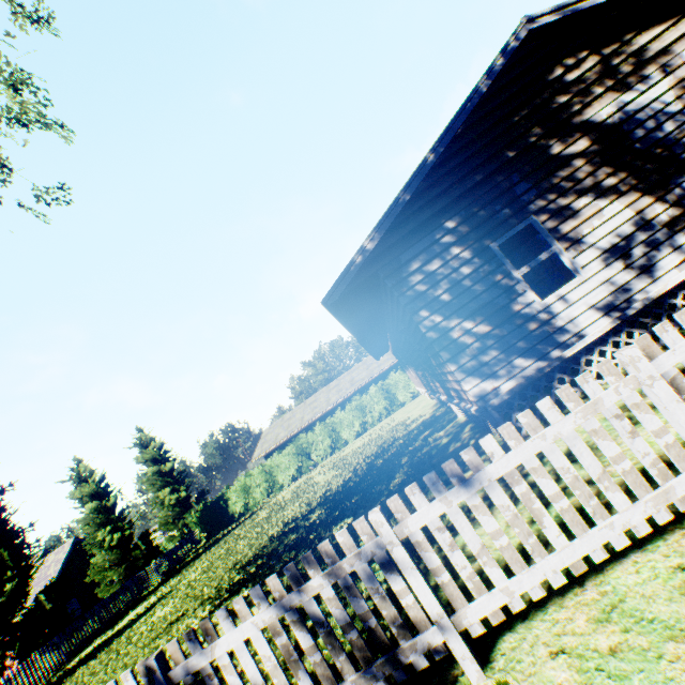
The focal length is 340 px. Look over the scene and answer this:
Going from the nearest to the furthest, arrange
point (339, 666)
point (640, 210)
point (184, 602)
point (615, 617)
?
point (615, 617) < point (339, 666) < point (640, 210) < point (184, 602)

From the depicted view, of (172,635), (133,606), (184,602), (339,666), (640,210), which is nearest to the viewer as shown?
(339,666)

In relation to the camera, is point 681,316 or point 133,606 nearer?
point 681,316

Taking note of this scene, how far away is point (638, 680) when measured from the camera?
204cm

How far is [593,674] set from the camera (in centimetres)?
222

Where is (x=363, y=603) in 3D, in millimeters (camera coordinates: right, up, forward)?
(179, -2235, 2938)

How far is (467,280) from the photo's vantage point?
6.91 meters

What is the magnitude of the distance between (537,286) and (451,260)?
38.1 feet

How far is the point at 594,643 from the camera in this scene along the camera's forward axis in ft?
7.82

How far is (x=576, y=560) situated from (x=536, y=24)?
30.0ft

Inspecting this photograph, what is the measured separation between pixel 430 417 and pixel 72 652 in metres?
21.0

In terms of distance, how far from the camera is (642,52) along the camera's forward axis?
270 inches

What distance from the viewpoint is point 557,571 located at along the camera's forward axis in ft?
8.86

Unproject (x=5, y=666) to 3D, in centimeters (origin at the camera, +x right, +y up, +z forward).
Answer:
(-1569, -1510, 1597)

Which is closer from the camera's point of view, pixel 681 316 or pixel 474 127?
pixel 681 316

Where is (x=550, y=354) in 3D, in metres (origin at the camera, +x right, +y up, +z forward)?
(3.97, -0.23, 6.52)

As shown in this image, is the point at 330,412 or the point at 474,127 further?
the point at 330,412

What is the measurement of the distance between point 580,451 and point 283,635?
3.00m

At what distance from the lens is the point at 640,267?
6.45 metres

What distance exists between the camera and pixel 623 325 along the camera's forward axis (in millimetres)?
6465

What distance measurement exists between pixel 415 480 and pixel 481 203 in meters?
6.39

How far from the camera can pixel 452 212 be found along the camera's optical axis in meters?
7.10

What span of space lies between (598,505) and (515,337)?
436cm
